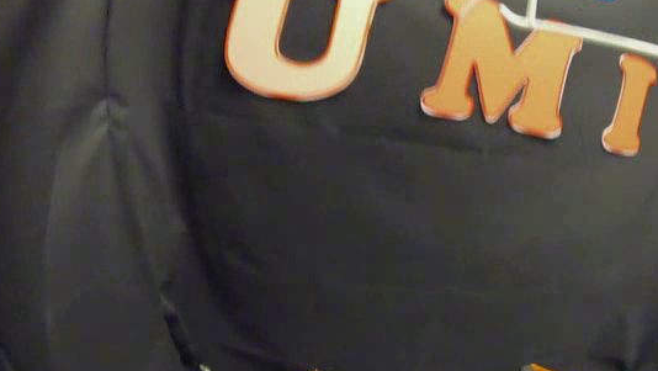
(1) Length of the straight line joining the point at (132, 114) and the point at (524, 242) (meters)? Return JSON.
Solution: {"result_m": 0.936}
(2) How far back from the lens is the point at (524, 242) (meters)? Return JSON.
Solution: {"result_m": 0.819}
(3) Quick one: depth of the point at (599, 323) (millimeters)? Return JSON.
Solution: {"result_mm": 883}
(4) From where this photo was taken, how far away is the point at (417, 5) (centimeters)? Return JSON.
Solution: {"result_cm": 71.9}
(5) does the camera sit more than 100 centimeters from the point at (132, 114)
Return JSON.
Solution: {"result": false}
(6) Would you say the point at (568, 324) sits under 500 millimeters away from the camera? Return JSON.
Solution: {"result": false}
